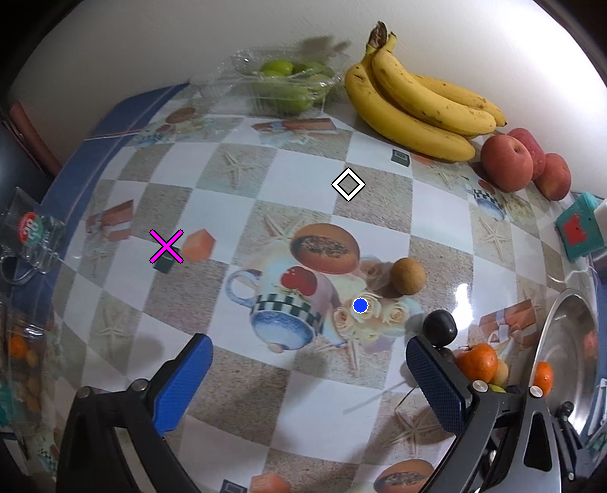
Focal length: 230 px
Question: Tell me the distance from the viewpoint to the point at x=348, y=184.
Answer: 7.7 inches

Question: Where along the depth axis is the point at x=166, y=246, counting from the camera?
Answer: 7.0 inches

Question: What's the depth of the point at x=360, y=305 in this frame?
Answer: 6.4 inches

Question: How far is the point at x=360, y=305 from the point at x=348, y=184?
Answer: 4.1 inches

